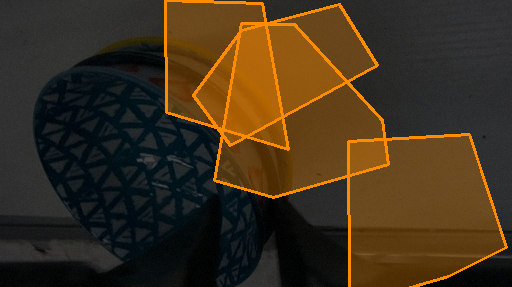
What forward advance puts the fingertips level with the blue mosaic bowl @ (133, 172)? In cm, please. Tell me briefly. About 3.7cm.
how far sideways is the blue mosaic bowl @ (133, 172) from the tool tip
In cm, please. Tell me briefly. From here, 6.5cm to the left.
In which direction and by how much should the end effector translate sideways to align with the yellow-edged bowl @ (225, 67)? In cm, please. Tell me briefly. Estimate: 0.9cm to the left.
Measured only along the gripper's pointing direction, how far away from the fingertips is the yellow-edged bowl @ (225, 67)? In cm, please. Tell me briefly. 3.9cm ahead.
